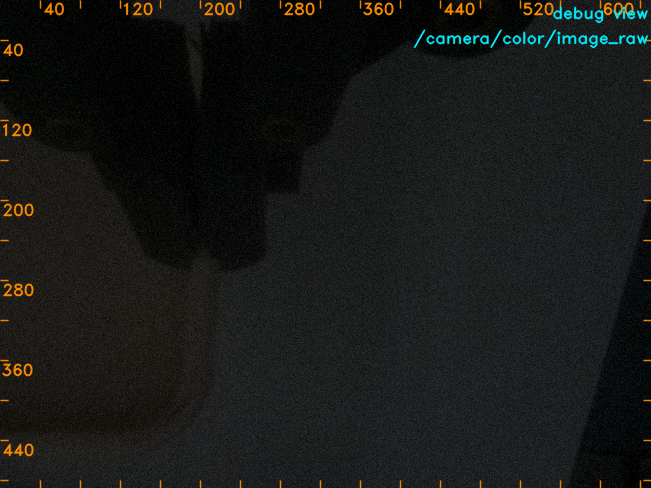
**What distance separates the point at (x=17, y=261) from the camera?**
about 89 mm

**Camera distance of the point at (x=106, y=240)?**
about 94 mm

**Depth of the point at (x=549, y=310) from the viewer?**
about 199 mm

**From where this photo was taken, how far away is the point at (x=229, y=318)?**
about 210 mm

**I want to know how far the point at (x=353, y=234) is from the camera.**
about 193 mm

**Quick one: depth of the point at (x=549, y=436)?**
about 219 mm

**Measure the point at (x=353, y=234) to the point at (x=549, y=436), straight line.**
about 109 mm

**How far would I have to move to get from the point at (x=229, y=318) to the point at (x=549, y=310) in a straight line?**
about 111 mm

